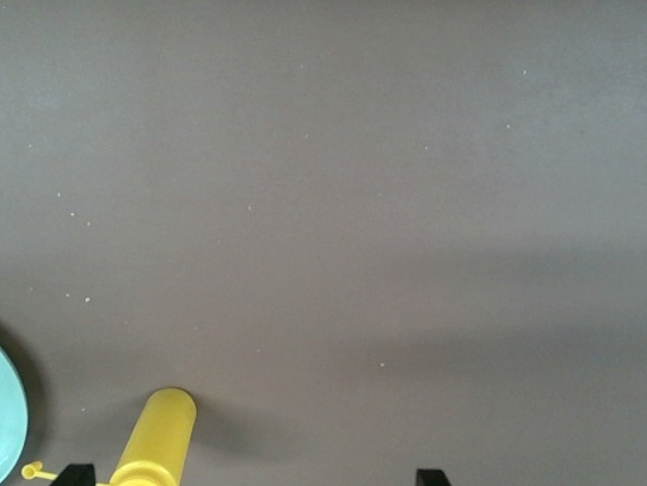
- Give me the range from the camera to pixel [598, 388].
Options: 33.2 inches | 20.3 inches
- 20.3 inches
- i need the depth for pixel [110, 225]
Options: 12.1 inches | 7.9 inches | 18.5 inches | 28.3 inches
- 18.5 inches
- At what distance from the camera does pixel [456, 42] appear?
Options: 18.5 inches | 27.9 inches | 12.2 inches
- 18.5 inches
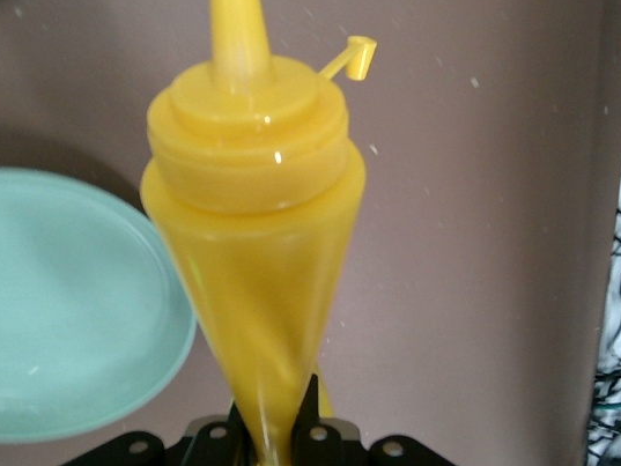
- Give me the range from the camera to pixel [353, 437].
Options: 4.8 inches | 12.9 inches | 7.9 inches | 21.1 inches
- 4.8 inches
- i need the depth for pixel [52, 416]
Options: 12.6 inches | 6.5 inches
- 12.6 inches
- At what distance from the camera does pixel [52, 341] appear?
Options: 12.1 inches | 18.7 inches
- 12.1 inches
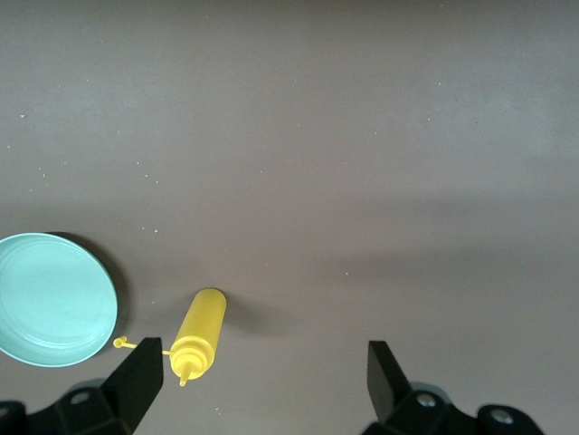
- Give me the range from the camera to pixel [545, 159].
Options: 18.7 inches | 9.1 inches
- 18.7 inches
- i need the depth for pixel [536, 280]
Options: 31.2 inches | 20.0 inches | 48.7 inches
- 20.0 inches
- At what distance from the camera does pixel [241, 90] appear?
Options: 36.6 inches | 75.4 inches | 17.7 inches
- 17.7 inches
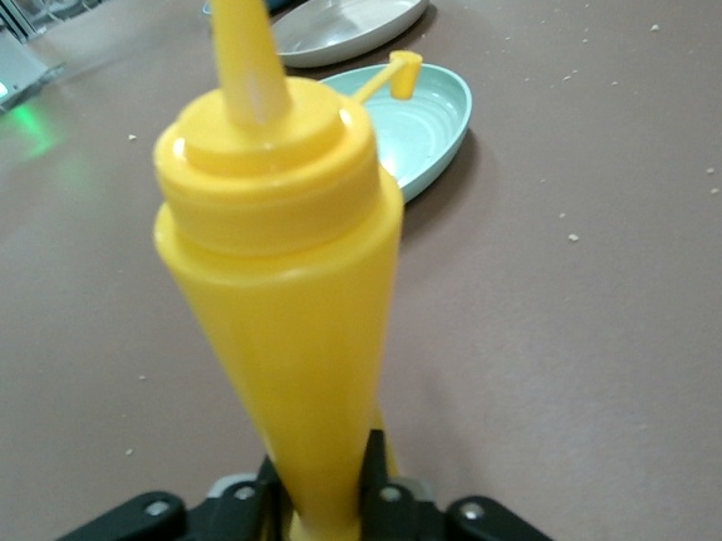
- Give me the range from the camera to pixel [204, 402].
Options: 9.6 inches | 20.5 inches
- 9.6 inches
- i need the depth for pixel [531, 323]
Options: 4.4 inches | 8.4 inches | 1.2 inches | 2.3 inches
- 8.4 inches
- At what distance from the camera does pixel [425, 222] appear?
Options: 11.2 inches | 6.4 inches
- 11.2 inches
